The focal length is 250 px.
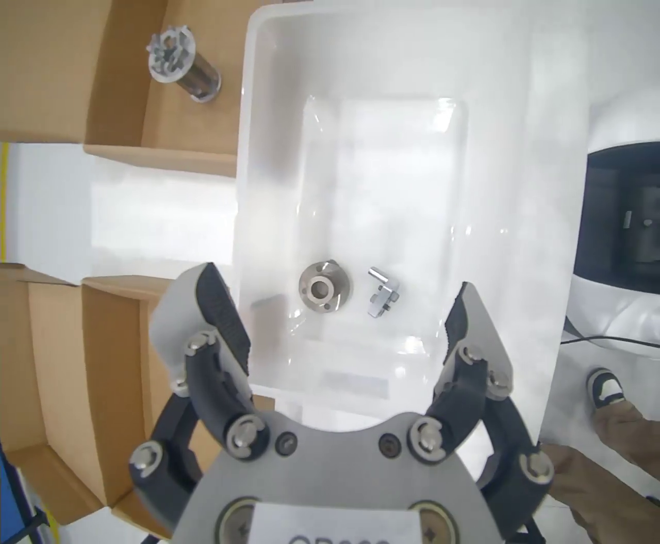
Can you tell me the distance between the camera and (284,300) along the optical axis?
0.281 m

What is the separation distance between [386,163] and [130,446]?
0.500 meters

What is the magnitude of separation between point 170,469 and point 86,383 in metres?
0.329

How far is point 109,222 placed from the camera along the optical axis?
1.035ft

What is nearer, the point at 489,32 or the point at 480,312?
the point at 480,312

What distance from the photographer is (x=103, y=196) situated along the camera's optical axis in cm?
31.2

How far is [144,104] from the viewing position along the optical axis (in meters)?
0.291

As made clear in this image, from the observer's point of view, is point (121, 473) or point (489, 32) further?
point (121, 473)

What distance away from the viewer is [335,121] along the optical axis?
0.250 m

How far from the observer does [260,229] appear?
0.221 meters

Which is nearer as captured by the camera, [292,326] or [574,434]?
[292,326]

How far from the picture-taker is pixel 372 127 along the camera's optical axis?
244 millimetres

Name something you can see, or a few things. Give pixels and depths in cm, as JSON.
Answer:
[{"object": "small metal bracket", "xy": [383, 298], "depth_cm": 24.9}, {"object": "round flanged metal bushing", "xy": [326, 287], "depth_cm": 25.6}, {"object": "white tray", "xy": [268, 102], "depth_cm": 20.1}]

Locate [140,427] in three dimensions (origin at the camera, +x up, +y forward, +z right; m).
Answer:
(-0.225, 0.340, -0.272)

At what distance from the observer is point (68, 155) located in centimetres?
31.6

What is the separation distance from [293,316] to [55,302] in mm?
293

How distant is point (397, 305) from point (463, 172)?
145 mm

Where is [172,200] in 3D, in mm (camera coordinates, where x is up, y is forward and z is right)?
(90, 295, -188)
